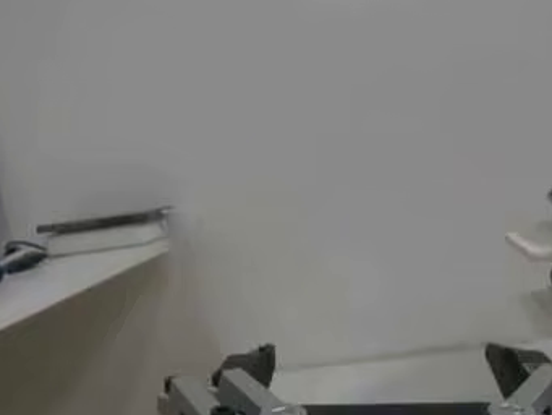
Determine whether the point at [471, 268] or the point at [41, 329] is closer to the camera. Answer: The point at [471, 268], it seems.
the depth at the point at [347, 355] in millimeters? A rough figure will do. Answer: 710 mm, roughly.
The point at [209, 227] is how far from the camera in millimeters? A rough figure will do. Answer: Around 727 mm.
Is it the case that the point at [473, 124] is closer to the camera than the point at [78, 33]? Yes or no? Answer: yes
Determine the distance from the point at [473, 124] to the point at [41, 329]. Answer in millimeters. A rough figure will do. Answer: 650 mm
